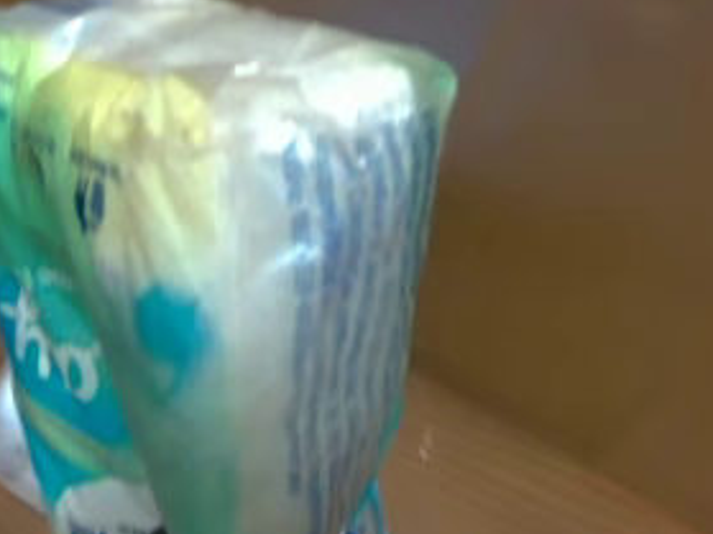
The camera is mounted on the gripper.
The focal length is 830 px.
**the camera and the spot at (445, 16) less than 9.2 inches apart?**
Nope

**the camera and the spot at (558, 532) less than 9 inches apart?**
Nope

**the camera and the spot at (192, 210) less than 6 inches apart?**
Yep

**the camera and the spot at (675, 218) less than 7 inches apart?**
Nope

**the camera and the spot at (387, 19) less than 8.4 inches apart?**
Nope

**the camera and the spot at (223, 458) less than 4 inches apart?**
Yep

